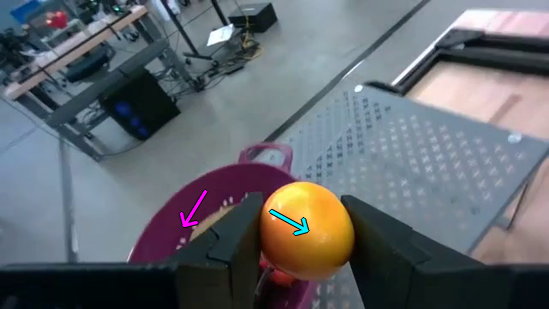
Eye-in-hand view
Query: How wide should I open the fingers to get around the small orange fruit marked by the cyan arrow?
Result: 28 mm
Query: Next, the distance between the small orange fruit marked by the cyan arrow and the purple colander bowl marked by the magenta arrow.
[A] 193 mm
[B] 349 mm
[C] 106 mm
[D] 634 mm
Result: A
